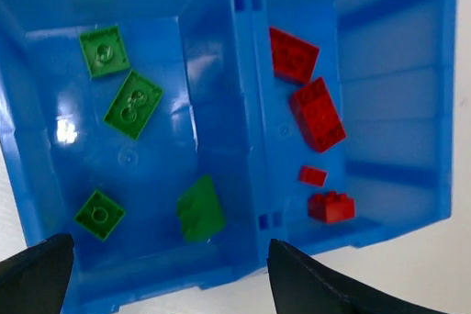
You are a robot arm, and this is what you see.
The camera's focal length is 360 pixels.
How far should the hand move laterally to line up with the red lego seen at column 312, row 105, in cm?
right: 12.3 centimetres

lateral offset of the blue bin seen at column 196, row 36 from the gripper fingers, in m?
right: 0.014 metres

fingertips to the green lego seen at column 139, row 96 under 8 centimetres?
no

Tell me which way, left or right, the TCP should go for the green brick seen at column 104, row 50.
left

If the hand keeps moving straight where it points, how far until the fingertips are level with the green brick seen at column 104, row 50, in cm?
18.7 centimetres

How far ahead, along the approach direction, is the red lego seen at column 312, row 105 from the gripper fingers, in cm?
19.8 centimetres

